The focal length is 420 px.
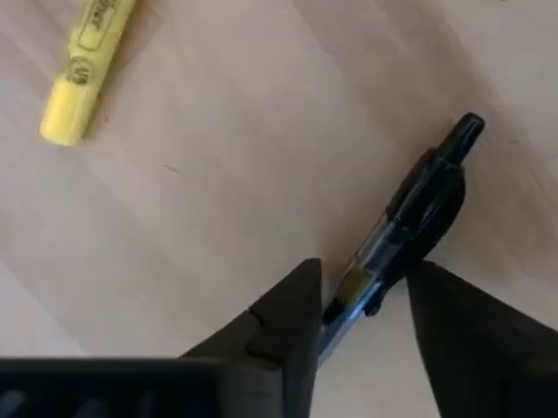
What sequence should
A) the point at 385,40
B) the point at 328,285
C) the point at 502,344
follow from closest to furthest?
the point at 502,344 < the point at 385,40 < the point at 328,285

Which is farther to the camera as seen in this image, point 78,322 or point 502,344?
point 78,322

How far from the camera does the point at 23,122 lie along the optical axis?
11.7 centimetres

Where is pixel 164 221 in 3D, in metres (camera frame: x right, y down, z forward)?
(-0.031, 0.003, 0.116)

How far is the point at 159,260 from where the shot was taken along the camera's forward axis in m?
0.120

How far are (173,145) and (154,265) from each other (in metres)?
0.035

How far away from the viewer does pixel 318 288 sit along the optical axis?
0.088 m

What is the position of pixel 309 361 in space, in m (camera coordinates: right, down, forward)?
(0.006, 0.029, 0.080)

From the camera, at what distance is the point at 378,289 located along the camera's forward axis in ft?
0.311

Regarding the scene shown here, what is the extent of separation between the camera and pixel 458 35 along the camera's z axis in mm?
88

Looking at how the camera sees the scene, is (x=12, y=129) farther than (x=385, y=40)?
Yes

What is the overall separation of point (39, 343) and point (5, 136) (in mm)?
62

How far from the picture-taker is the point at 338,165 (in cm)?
10.4

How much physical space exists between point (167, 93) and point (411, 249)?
0.231 ft

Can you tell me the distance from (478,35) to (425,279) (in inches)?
2.20

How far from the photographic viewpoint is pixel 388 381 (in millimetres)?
114

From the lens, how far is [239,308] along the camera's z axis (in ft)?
0.394

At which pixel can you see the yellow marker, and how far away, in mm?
(96,55), 103 mm
